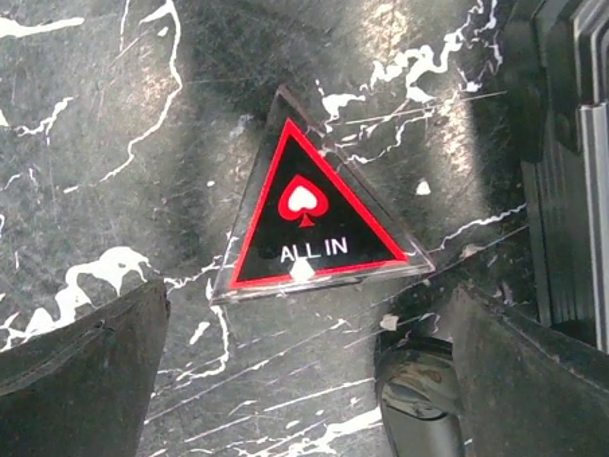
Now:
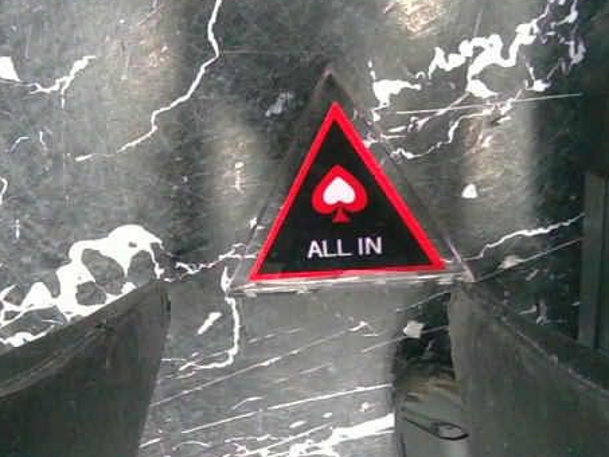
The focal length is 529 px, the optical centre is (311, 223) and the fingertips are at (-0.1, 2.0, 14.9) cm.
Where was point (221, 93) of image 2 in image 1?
[188, 120]
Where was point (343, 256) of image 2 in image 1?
[313, 257]
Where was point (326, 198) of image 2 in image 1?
[290, 206]
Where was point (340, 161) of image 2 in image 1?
[300, 172]
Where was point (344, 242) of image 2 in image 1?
[312, 245]
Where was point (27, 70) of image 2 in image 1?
[14, 115]
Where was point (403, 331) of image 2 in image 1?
[380, 325]
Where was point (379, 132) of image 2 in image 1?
[333, 142]
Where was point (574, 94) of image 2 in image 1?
[504, 92]
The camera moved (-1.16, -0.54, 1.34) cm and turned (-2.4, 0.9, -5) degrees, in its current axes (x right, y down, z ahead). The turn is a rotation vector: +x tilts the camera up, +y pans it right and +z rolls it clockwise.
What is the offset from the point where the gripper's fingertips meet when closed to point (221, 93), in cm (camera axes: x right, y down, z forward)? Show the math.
In image 1: (188, 120)
Lens distortion: small
Corrected for the turn = (188, 120) rotated by (2.4, -0.9, 5) degrees = (189, 86)
Shift in x = 189 - 221 = -32 px
Pixels from centre = 189 - 311 = -122 px
Depth = (focal length × move right - pixels from centre × move ahead) / shift = (529 × (-1.16) - (-122) × 1.34) / (-32) = (-613.64 - (-163.48)) / (-32) = -450.16 / (-32) = 14.1 cm
Right of the camera = (x - centre x) × depth / focal length = (221 - 311) × 14.1 / 529 = -2.4 cm
Down from the camera = (y - centre y) × depth / focal length = (93 - 223) × 14.1 / 529 = -3.5 cm
From the fingertips = (right, down, depth) - fingertips = (-2.4, -3.5, 14.1) - (-0.1, 2.0, 14.9) = (-2.3, -5.5, -0.8) cm
Would closing now pinch that exact spot? no
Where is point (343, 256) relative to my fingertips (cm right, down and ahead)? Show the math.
In image 1: (313, 257)
Lens distortion: small
Corrected for the turn = (313, 257) rotated by (2.4, -0.9, 5) degrees = (303, 235)
Shift in x = 303 - 343 = -40 px
Pixels from centre = 303 - 311 = -8 px
Depth = (focal length × move right - pixels from centre × move ahead) / shift = (529 × (-1.16) - (-8) × 1.34) / (-40) = (-613.64 - (-10.72)) / (-40) = -602.92 / (-40) = 15.1 cm
Right of the camera = (x - centre x) × depth / focal length = (343 - 311) × 15.1 / 529 = 0.9 cm
Down from the camera = (y - centre y) × depth / focal length = (256 - 223) × 15.1 / 529 = 0.9 cm
From the fingertips = (right, down, depth) - fingertips = (0.9, 0.9, 15.1) - (-0.1, 2.0, 14.9) = (1.0, -1.1, 0.2) cm
Would closing now pinch that exact spot? maybe
